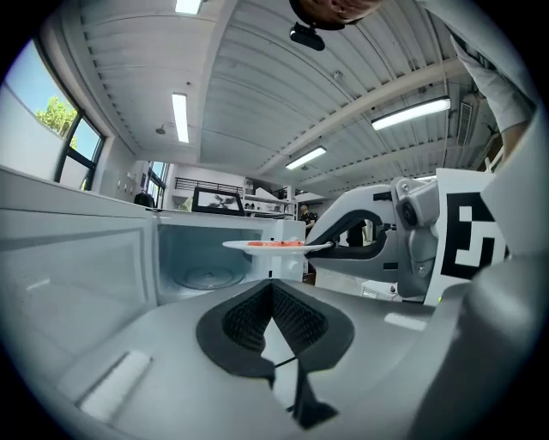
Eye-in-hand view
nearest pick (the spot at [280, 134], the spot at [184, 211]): the spot at [184, 211]
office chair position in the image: can't see any office chair
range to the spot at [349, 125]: 6ft
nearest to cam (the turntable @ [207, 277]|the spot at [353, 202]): the spot at [353, 202]
